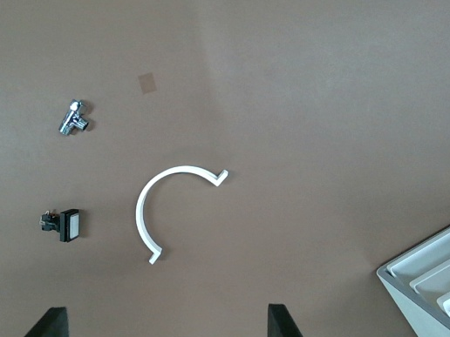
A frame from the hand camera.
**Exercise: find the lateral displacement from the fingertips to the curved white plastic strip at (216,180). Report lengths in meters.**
Right 0.050 metres

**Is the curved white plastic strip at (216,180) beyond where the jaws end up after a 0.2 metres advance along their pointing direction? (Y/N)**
Y

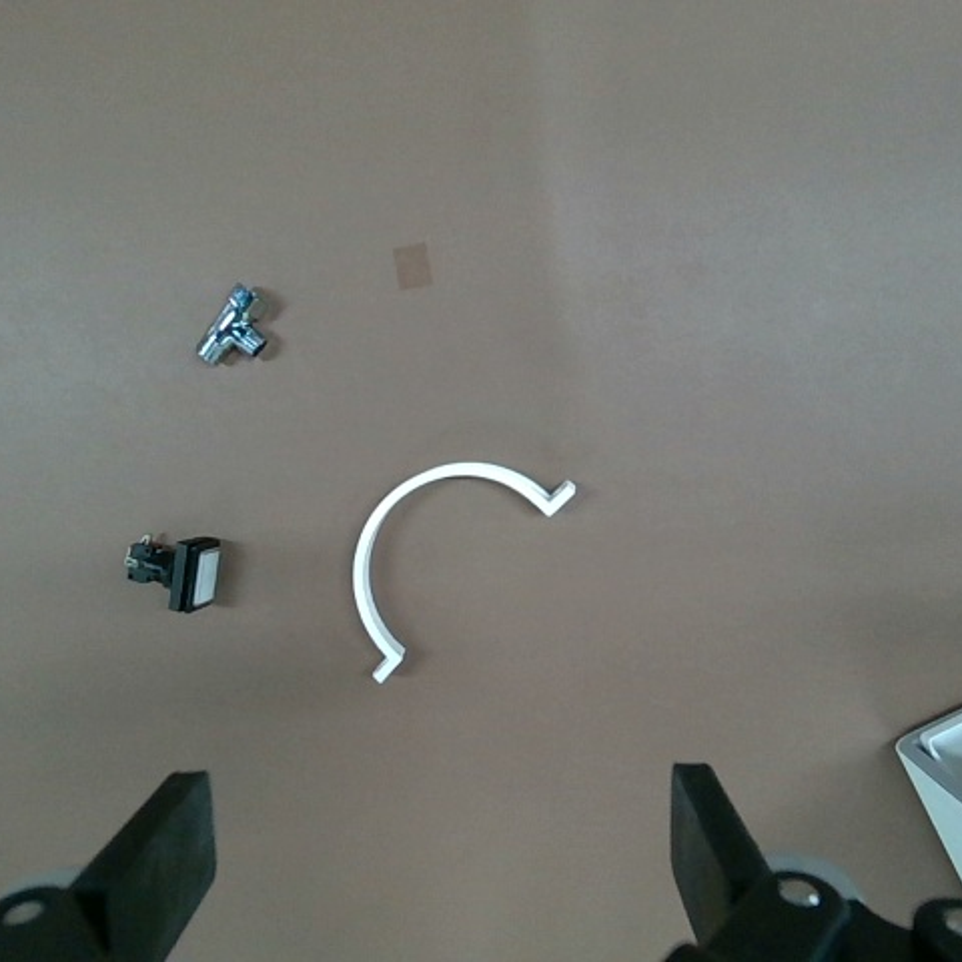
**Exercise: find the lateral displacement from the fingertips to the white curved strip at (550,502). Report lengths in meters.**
Right 0.048 metres

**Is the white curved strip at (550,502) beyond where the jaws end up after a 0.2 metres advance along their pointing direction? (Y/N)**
Y

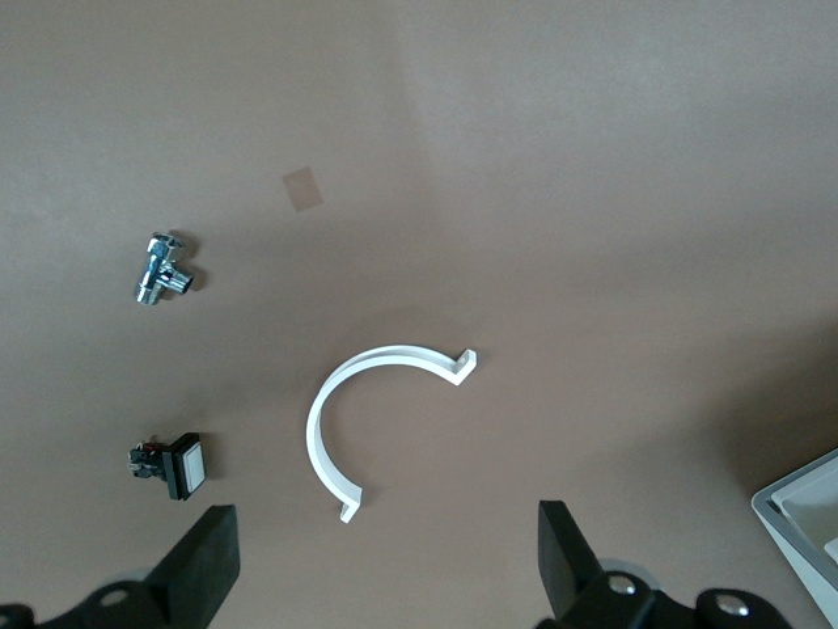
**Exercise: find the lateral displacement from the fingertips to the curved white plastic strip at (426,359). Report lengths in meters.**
Right 0.012 metres

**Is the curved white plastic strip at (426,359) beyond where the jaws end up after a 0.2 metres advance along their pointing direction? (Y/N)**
Y

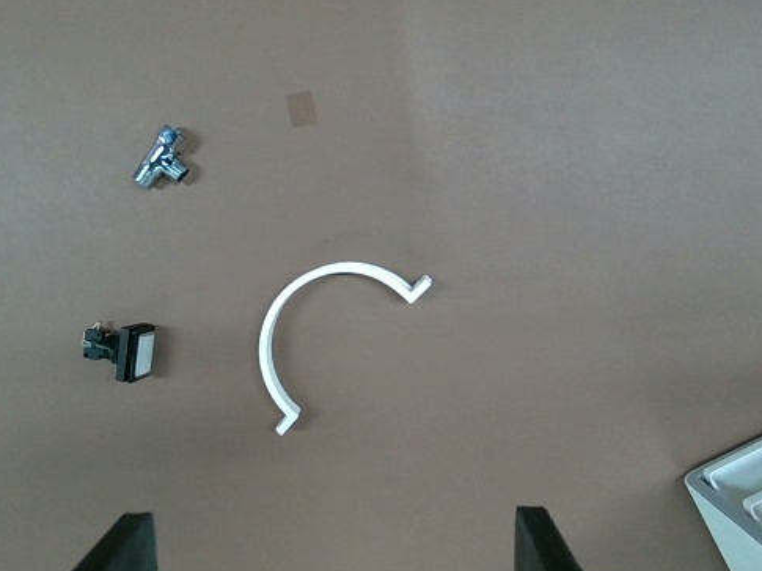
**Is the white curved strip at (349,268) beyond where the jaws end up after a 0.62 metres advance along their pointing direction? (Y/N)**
N

